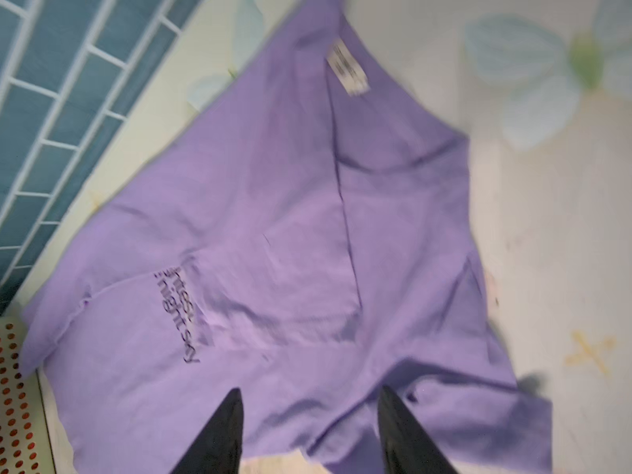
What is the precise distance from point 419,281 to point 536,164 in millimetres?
95

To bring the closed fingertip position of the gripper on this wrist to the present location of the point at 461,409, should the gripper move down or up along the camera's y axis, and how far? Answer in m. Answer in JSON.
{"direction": "down", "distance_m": 0.057}

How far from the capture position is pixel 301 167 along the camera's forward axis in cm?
22.5

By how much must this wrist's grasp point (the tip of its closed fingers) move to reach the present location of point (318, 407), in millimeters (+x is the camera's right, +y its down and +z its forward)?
(7, 83, 131)

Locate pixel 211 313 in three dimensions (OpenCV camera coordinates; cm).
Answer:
(-10.8, 7.4, 26.7)

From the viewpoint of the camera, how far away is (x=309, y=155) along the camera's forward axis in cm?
22.2

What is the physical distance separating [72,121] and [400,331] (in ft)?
1.343

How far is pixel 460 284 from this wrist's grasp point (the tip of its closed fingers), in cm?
13.7

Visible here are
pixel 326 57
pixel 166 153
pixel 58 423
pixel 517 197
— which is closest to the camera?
pixel 517 197

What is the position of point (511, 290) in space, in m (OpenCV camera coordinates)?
(0.123, 0.032, 0.171)

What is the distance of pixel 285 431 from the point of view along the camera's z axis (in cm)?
23.6

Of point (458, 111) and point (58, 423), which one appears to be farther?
point (58, 423)

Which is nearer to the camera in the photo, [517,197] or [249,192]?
[517,197]

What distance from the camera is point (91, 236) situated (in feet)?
1.131

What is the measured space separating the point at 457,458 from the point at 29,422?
599 millimetres

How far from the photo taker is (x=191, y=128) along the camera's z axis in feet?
0.887

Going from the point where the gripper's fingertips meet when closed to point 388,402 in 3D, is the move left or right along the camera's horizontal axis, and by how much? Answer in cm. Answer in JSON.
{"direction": "right", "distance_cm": 2.7}

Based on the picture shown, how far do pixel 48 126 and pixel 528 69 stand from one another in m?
0.445

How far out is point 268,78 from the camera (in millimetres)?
234

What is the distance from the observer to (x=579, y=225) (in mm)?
159

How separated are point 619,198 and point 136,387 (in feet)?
1.533

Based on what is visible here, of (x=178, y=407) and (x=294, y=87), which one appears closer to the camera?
(x=294, y=87)

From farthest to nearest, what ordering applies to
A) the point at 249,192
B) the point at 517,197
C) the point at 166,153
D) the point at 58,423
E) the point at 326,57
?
the point at 58,423, the point at 166,153, the point at 249,192, the point at 326,57, the point at 517,197

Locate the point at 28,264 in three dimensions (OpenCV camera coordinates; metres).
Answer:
(-0.500, 0.044, 0.443)

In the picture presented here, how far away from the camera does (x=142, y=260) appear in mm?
305

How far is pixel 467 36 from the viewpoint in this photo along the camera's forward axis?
17.8 centimetres

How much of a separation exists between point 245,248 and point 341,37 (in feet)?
0.586
